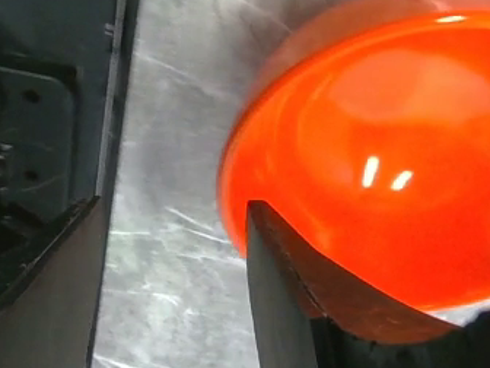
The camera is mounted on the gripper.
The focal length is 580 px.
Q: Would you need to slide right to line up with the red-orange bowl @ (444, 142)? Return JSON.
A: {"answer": true}
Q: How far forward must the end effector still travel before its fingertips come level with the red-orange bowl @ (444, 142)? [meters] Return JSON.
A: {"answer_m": 0.041}
